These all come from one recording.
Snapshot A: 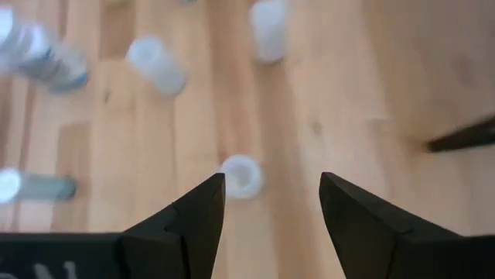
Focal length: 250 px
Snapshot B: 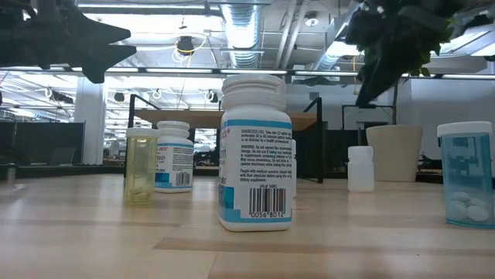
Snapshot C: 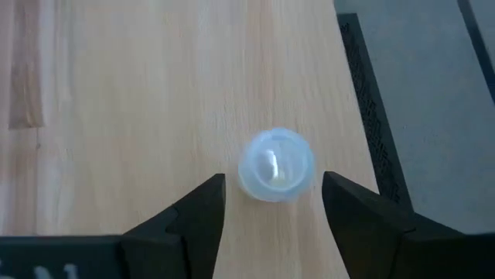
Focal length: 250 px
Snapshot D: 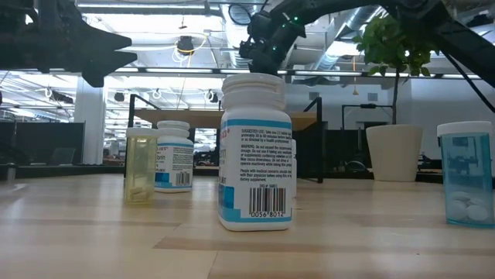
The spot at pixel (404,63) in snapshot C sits 1195 mm from the camera.
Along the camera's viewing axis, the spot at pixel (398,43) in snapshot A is 264 mm out.
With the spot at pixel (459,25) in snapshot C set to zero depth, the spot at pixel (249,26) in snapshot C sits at -920 mm.
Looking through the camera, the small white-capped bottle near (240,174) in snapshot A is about 246 mm away.
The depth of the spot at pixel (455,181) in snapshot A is 226 mm.
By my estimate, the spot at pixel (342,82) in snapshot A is 259 mm from the camera.
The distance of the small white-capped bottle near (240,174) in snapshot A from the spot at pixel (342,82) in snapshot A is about 140 mm.
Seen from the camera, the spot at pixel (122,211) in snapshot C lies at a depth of 292 mm.
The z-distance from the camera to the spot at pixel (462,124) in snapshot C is 1170 mm.
